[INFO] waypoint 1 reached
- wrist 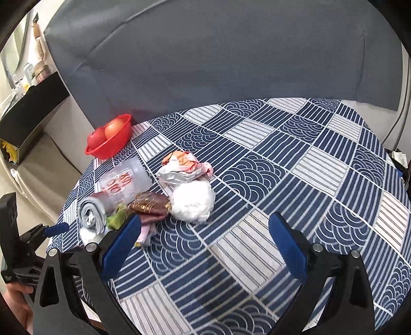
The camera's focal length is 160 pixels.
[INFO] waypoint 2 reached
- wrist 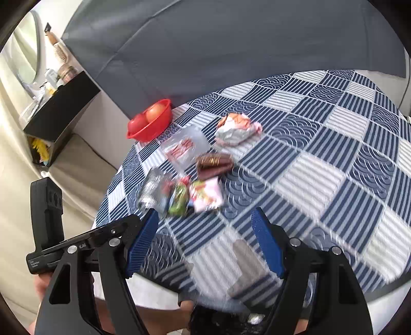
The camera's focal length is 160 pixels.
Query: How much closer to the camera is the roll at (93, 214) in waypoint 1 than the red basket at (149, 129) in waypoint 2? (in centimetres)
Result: 28.6 cm
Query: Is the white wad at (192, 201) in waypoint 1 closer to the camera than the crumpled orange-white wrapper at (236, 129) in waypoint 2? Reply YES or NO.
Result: YES
